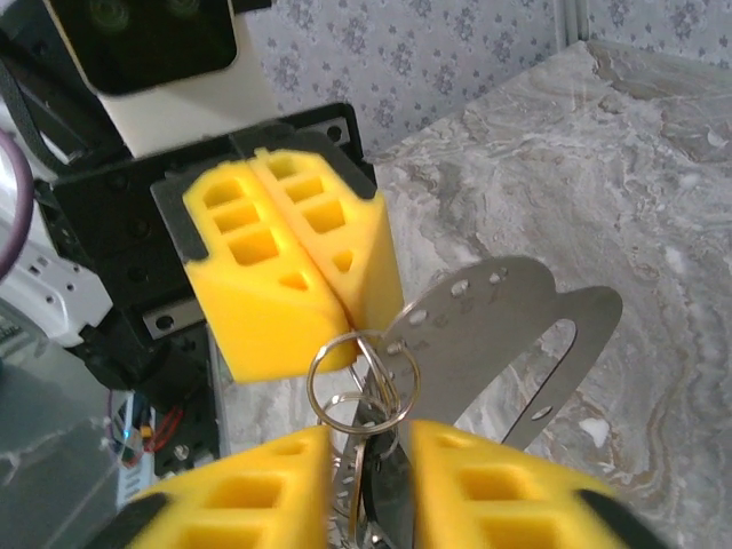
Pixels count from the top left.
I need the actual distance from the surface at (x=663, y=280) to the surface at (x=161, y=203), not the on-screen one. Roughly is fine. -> Approximately 41 cm
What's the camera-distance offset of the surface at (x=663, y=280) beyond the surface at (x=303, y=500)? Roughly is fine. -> Approximately 32 cm
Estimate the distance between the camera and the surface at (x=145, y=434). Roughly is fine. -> Approximately 49 cm
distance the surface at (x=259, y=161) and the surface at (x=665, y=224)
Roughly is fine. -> Approximately 44 cm
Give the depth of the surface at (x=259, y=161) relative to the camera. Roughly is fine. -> Approximately 12 cm
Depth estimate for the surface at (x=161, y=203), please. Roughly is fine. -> Approximately 11 cm
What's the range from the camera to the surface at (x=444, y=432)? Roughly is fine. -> Approximately 8 cm
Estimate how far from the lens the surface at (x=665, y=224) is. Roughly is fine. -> Approximately 43 cm
